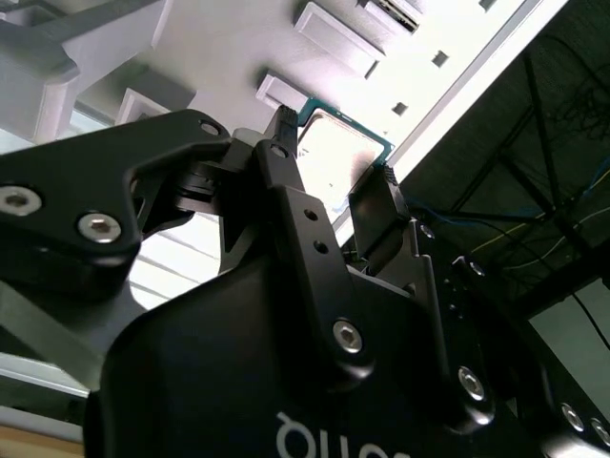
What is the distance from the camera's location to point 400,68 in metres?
0.250

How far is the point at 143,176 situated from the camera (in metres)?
0.084

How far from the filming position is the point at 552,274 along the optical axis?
1.496 meters

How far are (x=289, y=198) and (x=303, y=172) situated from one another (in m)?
0.064

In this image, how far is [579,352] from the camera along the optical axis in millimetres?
1070

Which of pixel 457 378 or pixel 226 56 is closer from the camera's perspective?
pixel 457 378

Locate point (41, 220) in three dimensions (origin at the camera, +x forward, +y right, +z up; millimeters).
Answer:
(60, -42, 1)

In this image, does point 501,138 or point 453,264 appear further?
point 501,138

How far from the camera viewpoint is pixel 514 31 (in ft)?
0.773

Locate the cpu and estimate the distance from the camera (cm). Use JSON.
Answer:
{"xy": [339, 143], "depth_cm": 14.6}

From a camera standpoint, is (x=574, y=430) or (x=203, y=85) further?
(x=203, y=85)

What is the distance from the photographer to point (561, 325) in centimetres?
111.9

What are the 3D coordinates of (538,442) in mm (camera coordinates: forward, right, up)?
(87, 55, -50)

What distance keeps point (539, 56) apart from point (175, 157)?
49.05 inches

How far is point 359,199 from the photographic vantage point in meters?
0.159

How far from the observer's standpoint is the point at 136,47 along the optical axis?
0.203 meters

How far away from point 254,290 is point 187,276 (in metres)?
0.315

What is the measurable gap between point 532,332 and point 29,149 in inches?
5.20
